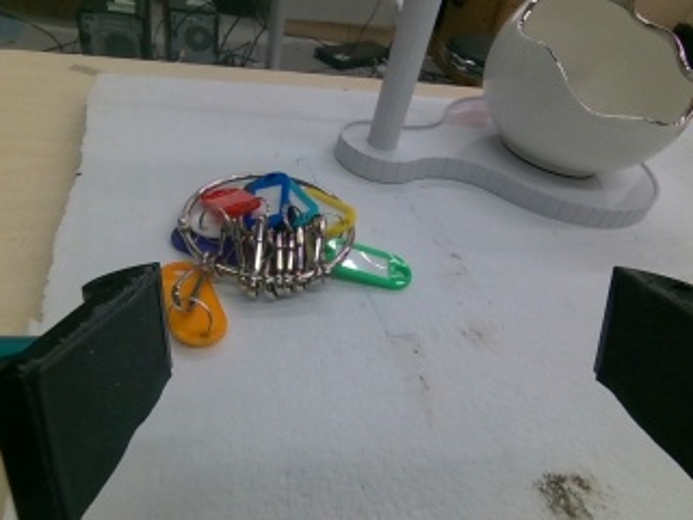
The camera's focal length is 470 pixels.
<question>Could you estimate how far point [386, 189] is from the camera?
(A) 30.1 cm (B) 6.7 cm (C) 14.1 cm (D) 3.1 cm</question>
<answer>A</answer>
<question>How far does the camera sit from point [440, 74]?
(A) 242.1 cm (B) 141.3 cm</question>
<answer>A</answer>
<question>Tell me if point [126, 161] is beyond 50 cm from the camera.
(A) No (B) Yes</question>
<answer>A</answer>
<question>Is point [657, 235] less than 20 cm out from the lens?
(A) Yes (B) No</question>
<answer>B</answer>
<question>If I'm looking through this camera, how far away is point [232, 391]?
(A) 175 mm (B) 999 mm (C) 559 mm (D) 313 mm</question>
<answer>A</answer>
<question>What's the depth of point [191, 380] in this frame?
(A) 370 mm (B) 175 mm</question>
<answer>B</answer>
